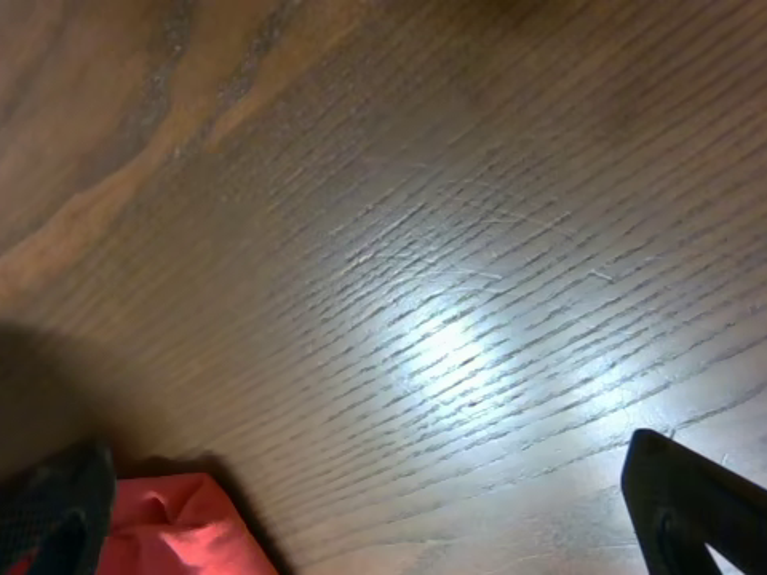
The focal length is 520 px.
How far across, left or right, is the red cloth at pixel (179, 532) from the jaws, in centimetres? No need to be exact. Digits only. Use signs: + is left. 8
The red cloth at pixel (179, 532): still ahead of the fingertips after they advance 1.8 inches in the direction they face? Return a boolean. true
